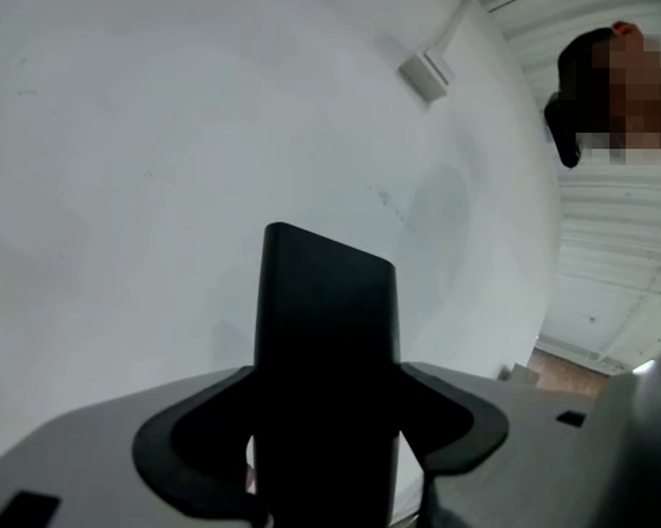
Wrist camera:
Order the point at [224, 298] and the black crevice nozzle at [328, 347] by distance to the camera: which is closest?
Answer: the black crevice nozzle at [328, 347]
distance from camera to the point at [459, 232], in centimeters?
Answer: Somewhere near 37.0 centimeters.
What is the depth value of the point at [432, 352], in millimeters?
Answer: Depth: 381 millimeters.
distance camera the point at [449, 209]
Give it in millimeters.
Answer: Roughly 345 millimeters from the viewpoint.
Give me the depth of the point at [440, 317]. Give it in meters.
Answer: I'd estimate 0.374 meters.
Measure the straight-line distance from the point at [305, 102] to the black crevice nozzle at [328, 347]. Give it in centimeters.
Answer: Somewhere around 26.4 centimeters.
